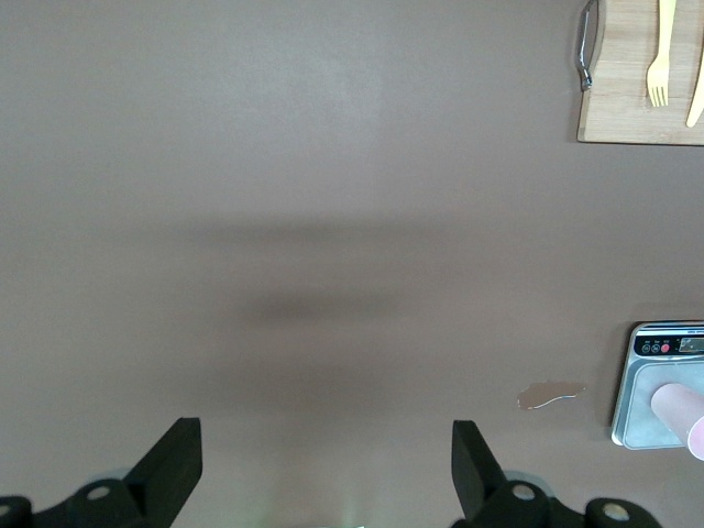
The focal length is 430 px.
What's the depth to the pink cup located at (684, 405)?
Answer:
56.4 centimeters.
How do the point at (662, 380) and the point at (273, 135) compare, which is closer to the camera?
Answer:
The point at (273, 135).
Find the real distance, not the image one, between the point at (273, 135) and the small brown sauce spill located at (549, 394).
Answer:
53.6 centimeters.
